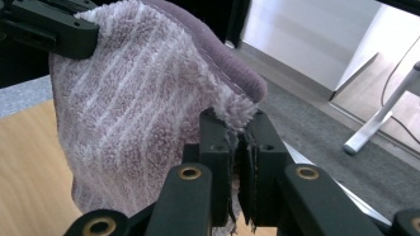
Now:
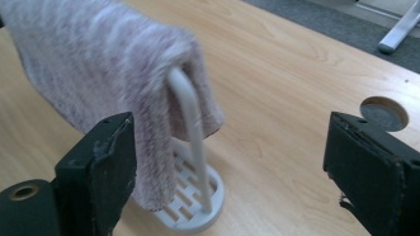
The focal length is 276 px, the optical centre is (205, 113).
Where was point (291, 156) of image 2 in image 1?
out of view
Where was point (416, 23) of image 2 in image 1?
[376, 131]
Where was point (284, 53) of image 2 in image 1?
hidden
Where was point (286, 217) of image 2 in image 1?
out of view
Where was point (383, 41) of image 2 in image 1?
[348, 142]
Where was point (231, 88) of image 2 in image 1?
hidden
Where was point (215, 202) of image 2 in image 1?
out of view
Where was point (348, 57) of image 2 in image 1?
hidden
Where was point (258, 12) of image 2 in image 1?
hidden
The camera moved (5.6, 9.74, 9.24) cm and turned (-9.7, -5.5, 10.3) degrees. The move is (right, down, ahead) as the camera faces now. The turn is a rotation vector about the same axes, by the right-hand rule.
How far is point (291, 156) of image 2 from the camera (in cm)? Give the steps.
In image 1: out of view, so can't triangulate
Depth by eye ≈ 28.6 cm
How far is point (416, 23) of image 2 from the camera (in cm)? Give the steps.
In image 1: (376, 131)
Lens distortion: small
With the camera's turn undone = (376, 131) rotated by (9.7, 5.5, -10.3) degrees = (414, 48)
Disparity in y = 48 − 23 = 25 px
Pixels from centre = 48 − 113 = -65 px
Depth = (focal length × move down − pixels from centre × move ahead) ÷ disparity = (276 × 9.74 − (-65) × 9.24) ÷ 25 = (2688.24 − (-600.6)) ÷ 25 = 3288.84 ÷ 25 = 131.6 cm
